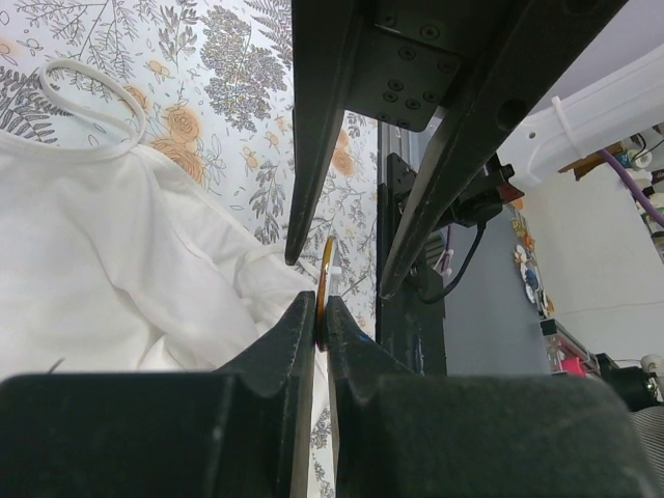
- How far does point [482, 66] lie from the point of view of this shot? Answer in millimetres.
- From the viewpoint of this photo, point [482, 66] is 122 mm away.
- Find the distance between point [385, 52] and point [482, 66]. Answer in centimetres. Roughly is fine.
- The distance from point [385, 52] to point [482, 66] is 4 cm.
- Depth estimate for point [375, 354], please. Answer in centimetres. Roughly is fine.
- Point [375, 354] sits 9 cm from the camera.
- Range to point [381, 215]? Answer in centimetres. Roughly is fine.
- Looking through the camera, point [381, 215] is about 50 cm away.
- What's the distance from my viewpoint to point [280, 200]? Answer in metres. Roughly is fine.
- Point [280, 200] sits 0.37 m from the camera.
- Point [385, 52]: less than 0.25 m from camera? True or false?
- True.
